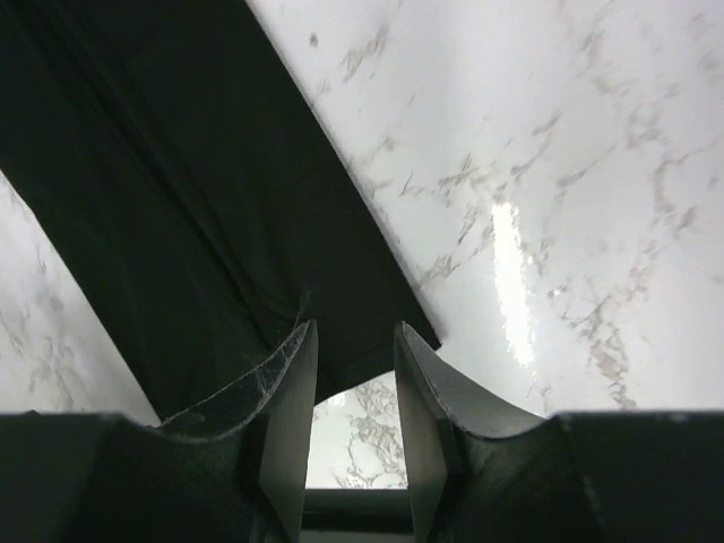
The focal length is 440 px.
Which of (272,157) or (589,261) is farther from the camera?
(272,157)

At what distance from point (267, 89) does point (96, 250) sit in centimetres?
18.0

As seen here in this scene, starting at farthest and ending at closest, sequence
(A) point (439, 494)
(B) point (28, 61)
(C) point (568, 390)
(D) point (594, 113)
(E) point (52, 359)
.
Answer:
1. (E) point (52, 359)
2. (B) point (28, 61)
3. (C) point (568, 390)
4. (D) point (594, 113)
5. (A) point (439, 494)

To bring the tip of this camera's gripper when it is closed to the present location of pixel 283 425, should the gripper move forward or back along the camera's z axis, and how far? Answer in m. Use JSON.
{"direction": "back", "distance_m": 0.062}

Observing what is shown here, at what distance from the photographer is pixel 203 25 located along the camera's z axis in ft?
0.90

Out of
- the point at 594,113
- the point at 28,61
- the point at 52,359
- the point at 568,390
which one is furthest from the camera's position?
the point at 52,359

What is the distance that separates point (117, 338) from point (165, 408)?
6.7cm

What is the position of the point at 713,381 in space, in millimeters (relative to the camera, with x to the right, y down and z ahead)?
(209, 65, 259)

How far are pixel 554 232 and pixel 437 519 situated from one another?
22.5cm

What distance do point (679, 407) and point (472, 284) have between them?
0.15 metres

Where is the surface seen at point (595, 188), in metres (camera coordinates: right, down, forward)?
(0.135, -0.048, 0.251)

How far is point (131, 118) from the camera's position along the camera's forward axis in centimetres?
30.0

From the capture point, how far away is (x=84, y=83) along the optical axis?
0.30m

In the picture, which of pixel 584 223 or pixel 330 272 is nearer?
pixel 584 223

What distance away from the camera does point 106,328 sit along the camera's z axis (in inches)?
13.66

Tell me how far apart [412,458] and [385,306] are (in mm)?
188

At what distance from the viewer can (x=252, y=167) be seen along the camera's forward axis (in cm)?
28.8

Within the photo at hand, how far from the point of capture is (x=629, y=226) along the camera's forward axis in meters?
0.25

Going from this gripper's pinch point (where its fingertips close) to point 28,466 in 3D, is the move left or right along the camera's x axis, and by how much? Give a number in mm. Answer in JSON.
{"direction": "left", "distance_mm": 22}

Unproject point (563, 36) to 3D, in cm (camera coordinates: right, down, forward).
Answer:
(11.1, -12.9, 23.9)

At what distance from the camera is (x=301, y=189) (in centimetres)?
28.4

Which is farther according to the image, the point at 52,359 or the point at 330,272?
the point at 52,359

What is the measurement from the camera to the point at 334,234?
28.6 cm

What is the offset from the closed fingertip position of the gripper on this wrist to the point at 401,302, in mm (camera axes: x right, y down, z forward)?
(29, -1, 139)

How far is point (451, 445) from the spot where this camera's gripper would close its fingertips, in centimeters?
8.9

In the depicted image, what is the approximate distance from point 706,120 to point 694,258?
75mm

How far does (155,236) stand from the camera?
1.037 ft
